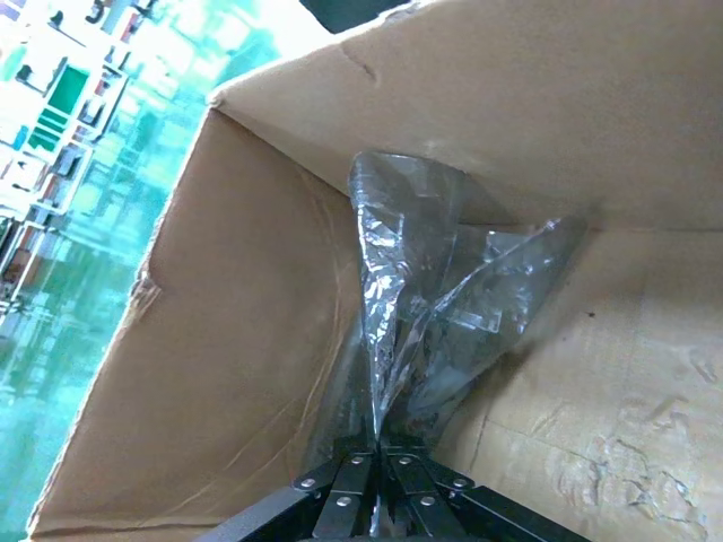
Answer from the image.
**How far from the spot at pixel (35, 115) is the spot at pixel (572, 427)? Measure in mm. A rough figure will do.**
Approx. 6939 millimetres.

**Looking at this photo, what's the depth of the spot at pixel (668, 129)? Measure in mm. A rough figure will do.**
Approx. 146 millimetres.

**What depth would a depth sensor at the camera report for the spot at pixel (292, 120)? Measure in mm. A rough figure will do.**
Approx. 232 millimetres.

